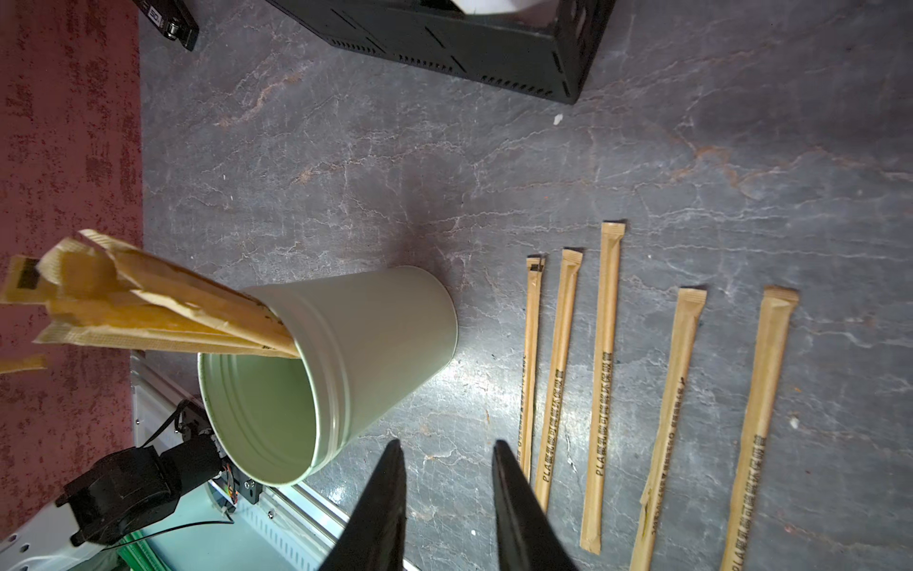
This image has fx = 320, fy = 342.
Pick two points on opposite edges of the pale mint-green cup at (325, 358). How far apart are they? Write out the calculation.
Real span ~ 9.5 cm
Edges: (265, 285), (376, 420)
Span in the image = sqrt((376 - 265)**2 + (420 - 285)**2) = 175 px
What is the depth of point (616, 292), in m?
0.228
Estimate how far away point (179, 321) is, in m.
0.125
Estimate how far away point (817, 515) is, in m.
0.194
